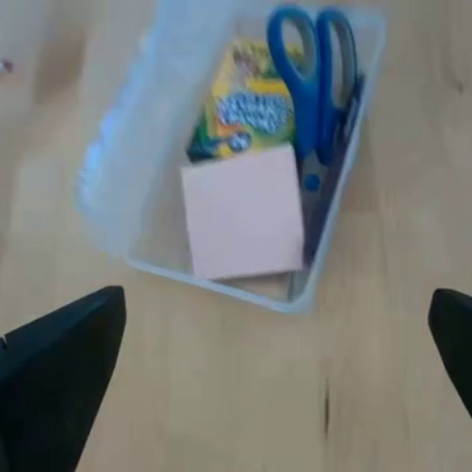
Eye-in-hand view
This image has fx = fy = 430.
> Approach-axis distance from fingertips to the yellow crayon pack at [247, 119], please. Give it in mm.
196 millimetres
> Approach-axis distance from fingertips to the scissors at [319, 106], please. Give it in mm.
181 millimetres
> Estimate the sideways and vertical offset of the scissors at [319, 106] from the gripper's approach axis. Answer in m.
Right by 0.041 metres, then up by 0.043 metres
